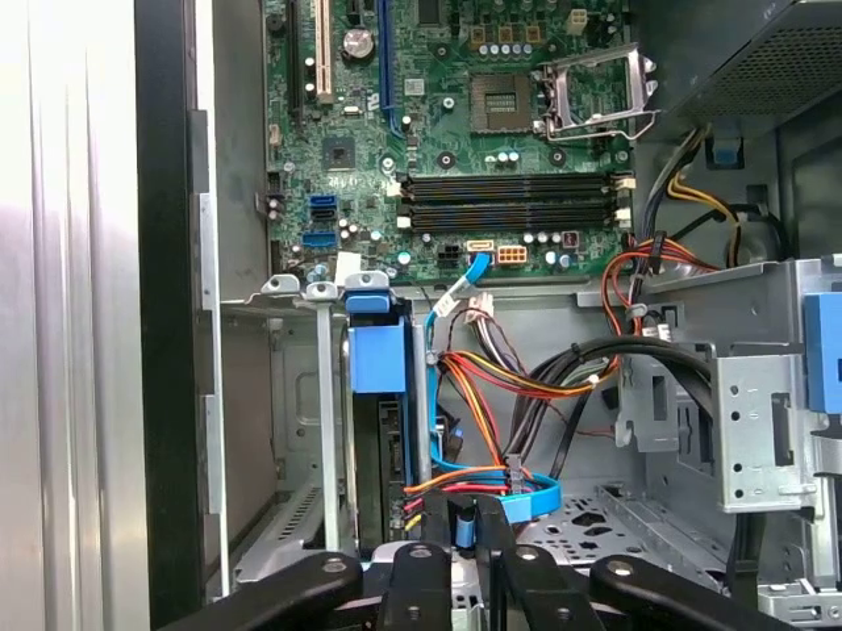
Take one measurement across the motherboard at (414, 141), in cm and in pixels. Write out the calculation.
Actual size ≈ 24.7 cm
Endpoints: (269, 141), (629, 141)
Apparent size = 629 − 269 = 360 px
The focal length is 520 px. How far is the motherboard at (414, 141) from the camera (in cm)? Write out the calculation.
Depth = focal length × actual size / apparent size = 520 × 24.7 / 360 = 35.7 cm
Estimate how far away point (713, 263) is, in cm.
36.7
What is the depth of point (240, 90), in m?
0.31
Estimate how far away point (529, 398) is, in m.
0.31
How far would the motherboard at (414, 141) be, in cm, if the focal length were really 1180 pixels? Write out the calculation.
Depth = focal length × actual size / apparent size = 1180 × 24.7 / 360 = 81.0 cm
